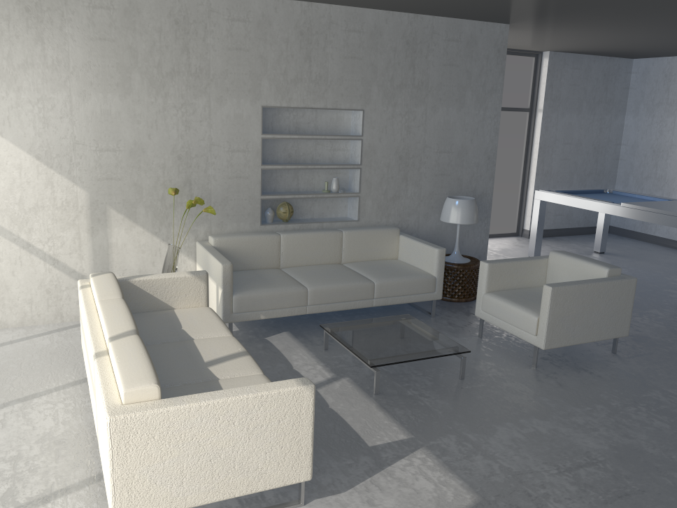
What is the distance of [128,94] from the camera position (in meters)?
4.57

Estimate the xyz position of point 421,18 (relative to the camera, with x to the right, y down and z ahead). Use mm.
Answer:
(726, -2062, 5453)

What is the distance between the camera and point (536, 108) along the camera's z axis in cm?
842

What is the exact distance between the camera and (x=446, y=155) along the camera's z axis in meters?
5.88

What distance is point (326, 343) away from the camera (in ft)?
14.5

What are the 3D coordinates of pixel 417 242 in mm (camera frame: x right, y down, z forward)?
(680, -99, 5323)

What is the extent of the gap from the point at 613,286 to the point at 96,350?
132 inches

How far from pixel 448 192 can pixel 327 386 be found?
281 cm

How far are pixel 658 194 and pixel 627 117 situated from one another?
1221 millimetres

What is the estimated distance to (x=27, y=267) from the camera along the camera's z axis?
4544 mm

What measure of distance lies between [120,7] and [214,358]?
9.03 feet

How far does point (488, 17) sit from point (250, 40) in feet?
7.08

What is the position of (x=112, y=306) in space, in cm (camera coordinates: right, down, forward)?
(-115, 27, 315)

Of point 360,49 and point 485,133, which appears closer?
point 360,49

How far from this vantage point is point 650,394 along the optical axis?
12.8 ft

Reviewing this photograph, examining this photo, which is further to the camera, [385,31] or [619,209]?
[619,209]

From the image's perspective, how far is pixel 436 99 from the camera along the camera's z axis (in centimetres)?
570

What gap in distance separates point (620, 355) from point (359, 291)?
1956 millimetres

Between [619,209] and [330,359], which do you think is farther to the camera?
[619,209]

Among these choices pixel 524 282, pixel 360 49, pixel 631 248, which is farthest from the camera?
pixel 631 248

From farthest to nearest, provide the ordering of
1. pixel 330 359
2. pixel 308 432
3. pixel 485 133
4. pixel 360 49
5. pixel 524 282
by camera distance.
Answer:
pixel 485 133 > pixel 360 49 > pixel 524 282 > pixel 330 359 > pixel 308 432

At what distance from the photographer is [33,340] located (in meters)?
4.37

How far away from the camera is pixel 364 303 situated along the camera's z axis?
4.88 metres
